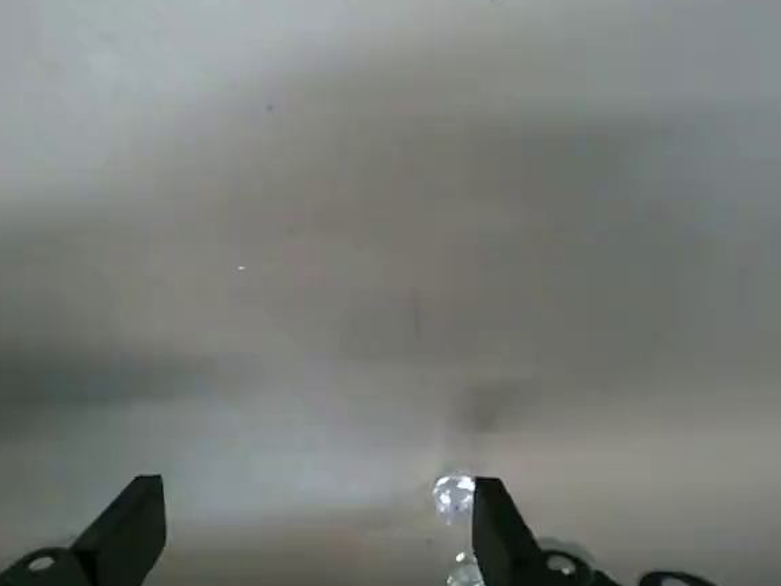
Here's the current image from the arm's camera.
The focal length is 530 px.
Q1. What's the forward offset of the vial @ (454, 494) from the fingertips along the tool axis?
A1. About 18.7 cm.

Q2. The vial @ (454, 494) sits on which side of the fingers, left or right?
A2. Right.

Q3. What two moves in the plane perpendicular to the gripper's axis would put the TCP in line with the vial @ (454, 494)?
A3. 7.5 cm to the right and 9.4 cm down.

